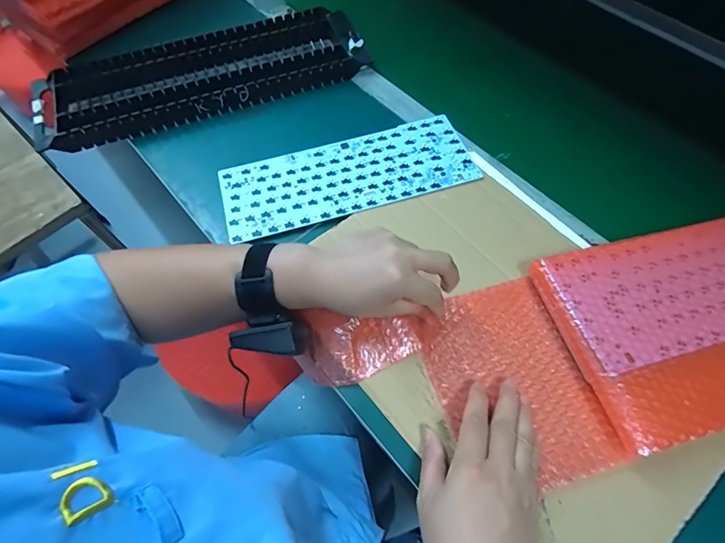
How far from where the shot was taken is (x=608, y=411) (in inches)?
13.69

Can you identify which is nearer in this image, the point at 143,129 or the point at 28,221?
the point at 143,129

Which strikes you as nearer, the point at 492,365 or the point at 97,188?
the point at 492,365

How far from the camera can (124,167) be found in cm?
142.0

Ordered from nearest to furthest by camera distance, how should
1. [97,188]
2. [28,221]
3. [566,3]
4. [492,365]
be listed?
[492,365] < [566,3] < [28,221] < [97,188]

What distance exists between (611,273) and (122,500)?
0.434 m

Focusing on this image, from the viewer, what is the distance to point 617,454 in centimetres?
34.9

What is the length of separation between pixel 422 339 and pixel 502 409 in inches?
3.67

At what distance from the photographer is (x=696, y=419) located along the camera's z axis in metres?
0.336

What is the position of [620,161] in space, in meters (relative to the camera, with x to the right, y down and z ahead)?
(0.547, -0.234, 0.867)

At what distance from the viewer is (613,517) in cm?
35.4

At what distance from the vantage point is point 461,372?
1.281 ft

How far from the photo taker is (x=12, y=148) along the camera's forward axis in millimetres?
1007

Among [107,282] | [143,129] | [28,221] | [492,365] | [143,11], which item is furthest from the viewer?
[28,221]

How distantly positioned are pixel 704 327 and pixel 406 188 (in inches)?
12.87

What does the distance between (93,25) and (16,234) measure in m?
0.455

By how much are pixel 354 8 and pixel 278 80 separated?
0.650 m

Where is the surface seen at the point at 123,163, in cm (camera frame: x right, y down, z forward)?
(-82.8, -37.5, 141.6)

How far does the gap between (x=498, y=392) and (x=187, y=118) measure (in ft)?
1.713

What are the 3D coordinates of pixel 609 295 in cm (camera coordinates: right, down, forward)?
(23.7, 2.3, 39.1)

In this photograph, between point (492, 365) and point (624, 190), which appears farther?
point (624, 190)

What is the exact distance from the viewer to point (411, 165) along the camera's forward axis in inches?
20.17

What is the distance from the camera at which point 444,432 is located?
1.206 feet
